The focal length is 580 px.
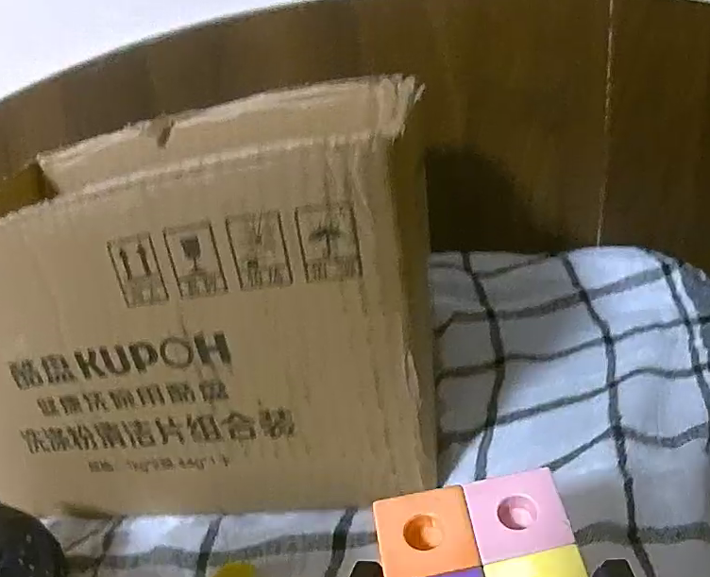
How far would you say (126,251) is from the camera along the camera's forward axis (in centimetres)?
17.8

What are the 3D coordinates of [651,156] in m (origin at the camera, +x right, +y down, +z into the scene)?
(0.182, -0.094, 0.333)

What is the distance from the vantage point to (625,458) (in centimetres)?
21.9

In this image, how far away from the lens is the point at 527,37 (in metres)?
0.313

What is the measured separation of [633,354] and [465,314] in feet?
0.329

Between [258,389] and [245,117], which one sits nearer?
[258,389]

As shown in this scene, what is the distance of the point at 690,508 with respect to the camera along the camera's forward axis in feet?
0.620

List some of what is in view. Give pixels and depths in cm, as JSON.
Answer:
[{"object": "dark ball", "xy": [2, 573], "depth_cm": 18.0}]

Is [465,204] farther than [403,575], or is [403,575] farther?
[465,204]

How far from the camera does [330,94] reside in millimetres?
291

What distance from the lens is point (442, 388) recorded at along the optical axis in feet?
0.932

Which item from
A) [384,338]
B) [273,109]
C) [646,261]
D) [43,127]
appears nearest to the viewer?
[384,338]

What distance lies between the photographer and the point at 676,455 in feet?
0.704

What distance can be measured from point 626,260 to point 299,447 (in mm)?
244

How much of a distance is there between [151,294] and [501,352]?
0.185m

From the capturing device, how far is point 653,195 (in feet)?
1.132

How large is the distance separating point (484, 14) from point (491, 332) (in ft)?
0.619

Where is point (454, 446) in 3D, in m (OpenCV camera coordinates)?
(0.043, 0.068, 0.243)
